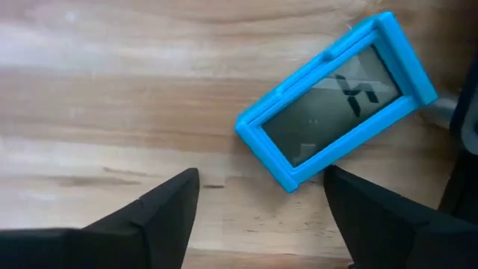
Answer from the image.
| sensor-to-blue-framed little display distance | 0.086 m |
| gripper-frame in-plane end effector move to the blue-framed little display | 0.023 m to the right and 0.036 m up |
